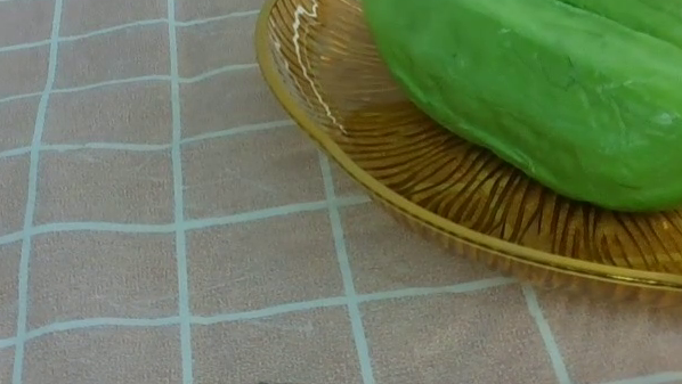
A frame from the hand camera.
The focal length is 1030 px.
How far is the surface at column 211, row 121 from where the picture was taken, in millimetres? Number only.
351
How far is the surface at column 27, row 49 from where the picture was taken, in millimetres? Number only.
391
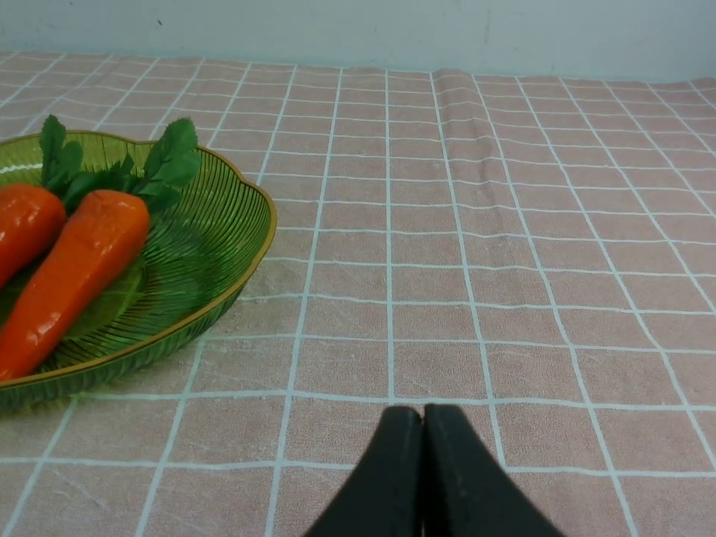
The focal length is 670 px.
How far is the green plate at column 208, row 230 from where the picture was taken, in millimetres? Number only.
420
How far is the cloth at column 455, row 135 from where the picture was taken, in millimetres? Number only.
607
